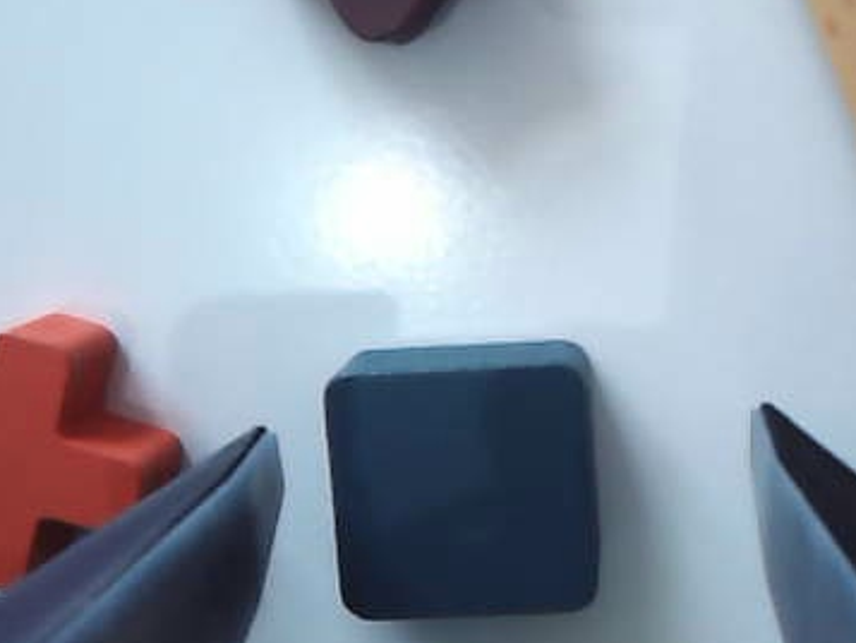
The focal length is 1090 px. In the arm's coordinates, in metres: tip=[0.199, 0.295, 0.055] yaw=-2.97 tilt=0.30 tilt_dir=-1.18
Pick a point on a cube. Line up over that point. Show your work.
Cube: pixel (463, 476)
Going straight down, the gripper lands at: (511, 447)
Offset right in the picture ≈ -0.004 m
Offset up in the picture ≈ -0.002 m
Picture right, in the arm's axes = (cos(yaw), sin(yaw)) = (cos(-2.97), sin(-2.97)) = (-0.985, -0.171)
Picture up, in the arm's axes = (-sin(yaw), cos(yaw)) = (0.171, -0.985)
Move = offset right × picture right + offset up × picture up = -0.004 × (-0.985, -0.171) + (-0.002) × (0.171, -0.985) = (0.004, 0.003) m
Goal = tip + move = (0.199, 0.295) + (0.004, 0.003) = (0.203, 0.298) m
Distance to move = √(0.004² + 0.003²) = 0.005 m
Lined up already (within 0.02 m)? 0.005 < 0.02, so yes
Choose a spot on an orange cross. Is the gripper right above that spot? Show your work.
Orange cross: pixel (27, 445)
Going straight down, the gripper lands at: (511, 447)
Offset right in the picture ≈ -0.060 m
Offset up in the picture ≈ -0.004 m
Picture right, in the arm's axes = (cos(yaw), sin(yaw)) = (cos(-2.97), sin(-2.97)) = (-0.985, -0.171)
Picture up, in the arm's axes = (-sin(yaw), cos(yaw)) = (0.171, -0.985)
Move = offset right × picture right + offset up × picture up = -0.060 × (-0.985, -0.171) + (-0.004) × (0.171, -0.985) = (0.058, 0.014) m
Goal = tip + move = (0.199, 0.295) + (0.058, 0.014) = (0.257, 0.309) m
Distance to move = √(0.058² + 0.014²) = 0.060 m
Lined up (within 0.02 m)? 0.060 ≥ 0.02, so no
